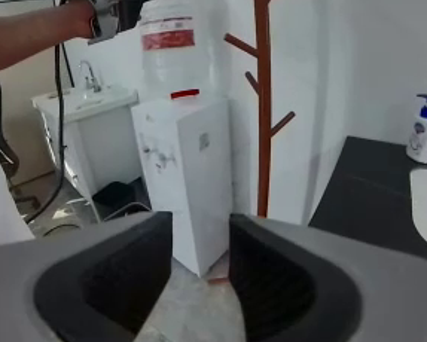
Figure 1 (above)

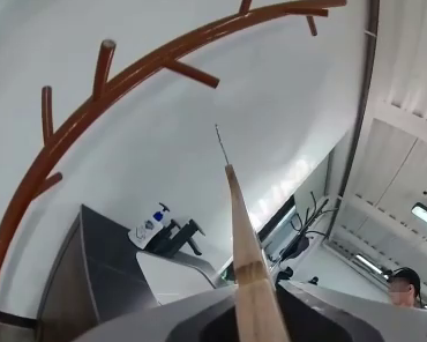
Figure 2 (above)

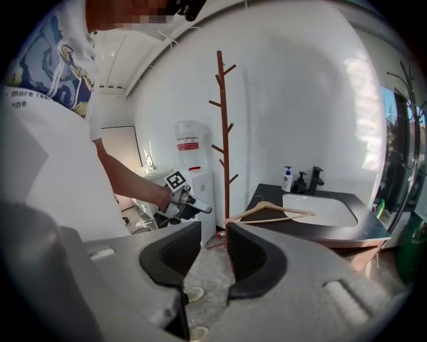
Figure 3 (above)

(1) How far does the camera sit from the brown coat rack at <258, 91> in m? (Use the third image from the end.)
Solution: Maybe 0.51m.
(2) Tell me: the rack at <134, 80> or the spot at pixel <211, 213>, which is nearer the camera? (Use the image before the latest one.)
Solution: the rack at <134, 80>
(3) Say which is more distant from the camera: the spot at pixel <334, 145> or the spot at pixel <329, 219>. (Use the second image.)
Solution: The spot at pixel <329, 219> lies farther out.
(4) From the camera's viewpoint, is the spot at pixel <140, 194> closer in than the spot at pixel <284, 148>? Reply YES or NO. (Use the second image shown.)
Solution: YES
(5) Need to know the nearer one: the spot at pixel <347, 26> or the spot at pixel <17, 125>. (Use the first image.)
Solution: The spot at pixel <347, 26> is the nearer one.
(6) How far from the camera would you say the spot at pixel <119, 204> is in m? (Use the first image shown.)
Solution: Approximately 1.27m.
